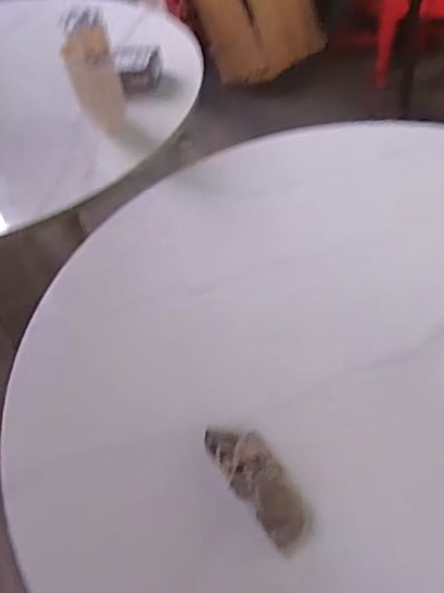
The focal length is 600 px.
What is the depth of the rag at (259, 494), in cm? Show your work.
Endpoints: (210, 427), (300, 546)
Real size ≈ 19.2 cm
Apparent size = √((300 − 210)² + (546 − 427)²) = 149 px
Distance from the camera = focal length × real size ÷ apparent size = 600 × 19.2 ÷ 149 = 77.3 cm
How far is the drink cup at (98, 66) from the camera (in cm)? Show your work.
Endpoints: (80, 15), (112, 135)
Real size ≈ 26.2 cm
Apparent size = √((112 − 80)² + (135 − 15)²) = 124 px
Distance from the camera = focal length × real size ÷ apparent size = 600 × 26.2 ÷ 124 = 126.8 cm
